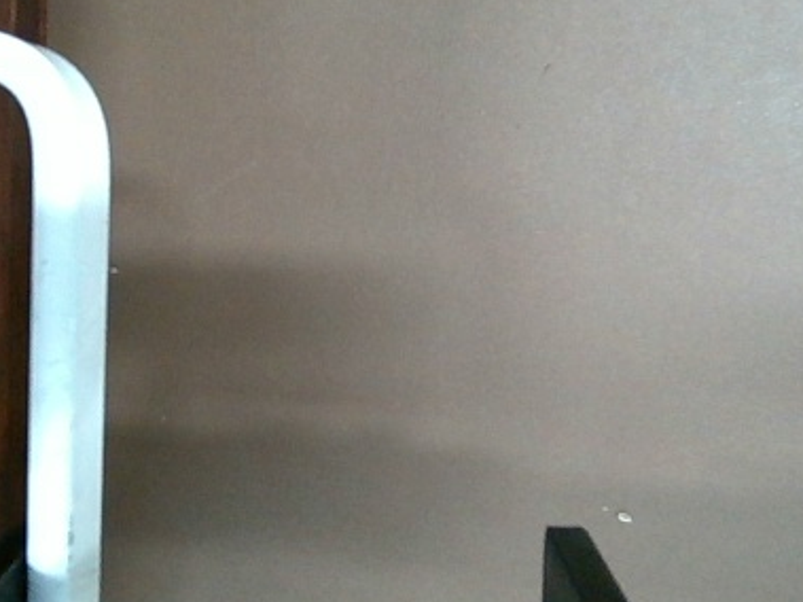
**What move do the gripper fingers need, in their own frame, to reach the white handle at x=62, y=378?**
Left 3.3 centimetres, up 4.8 centimetres, back 4.0 centimetres.

